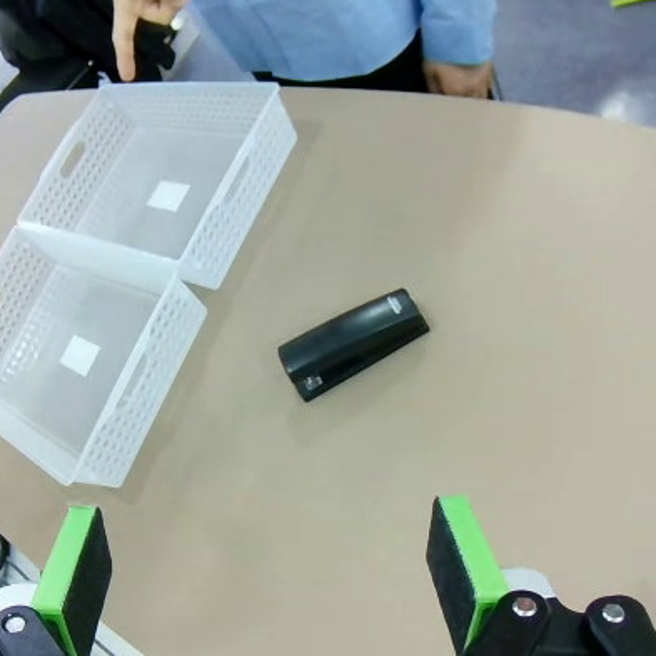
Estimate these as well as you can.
Q1. How long is the stapler seen at (x=354, y=344) physically, in inches? Leave out the unit.
A1. 4.3

Q2. Tell me the distance from the viewpoint to the stapler seen at (x=354, y=344). Report lengths in inches. Leave out the unit.
A2. 18.0

